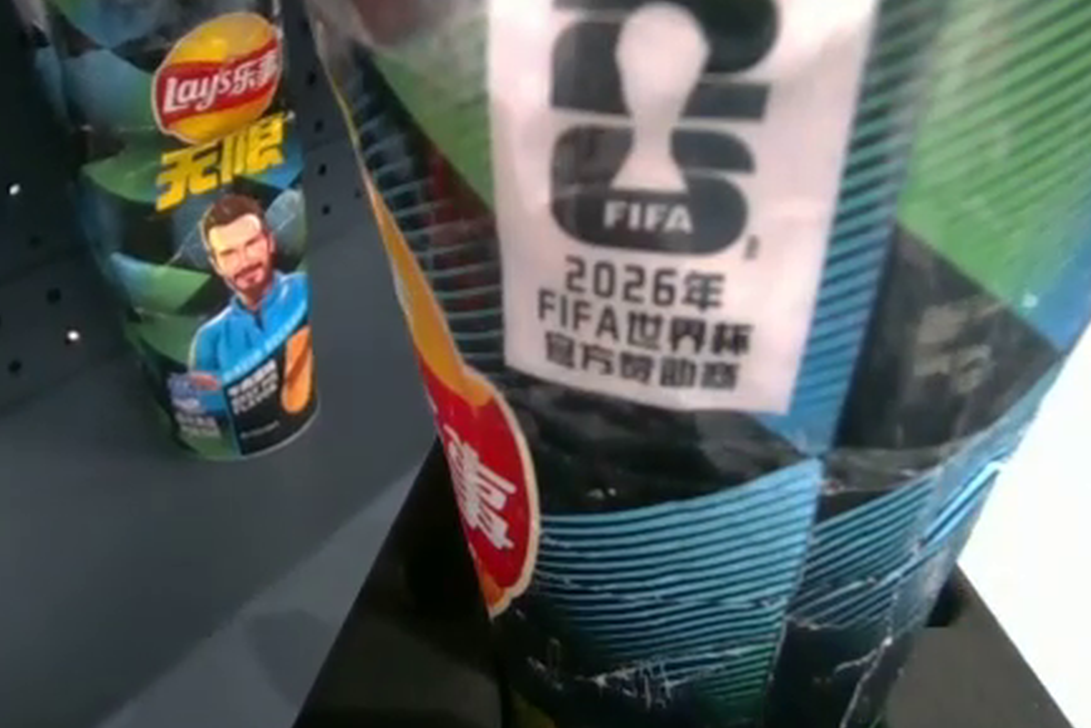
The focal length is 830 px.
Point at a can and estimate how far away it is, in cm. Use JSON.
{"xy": [157, 23], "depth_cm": 21.8}
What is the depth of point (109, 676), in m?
0.269
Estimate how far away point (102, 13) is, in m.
0.211
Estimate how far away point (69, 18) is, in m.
0.212
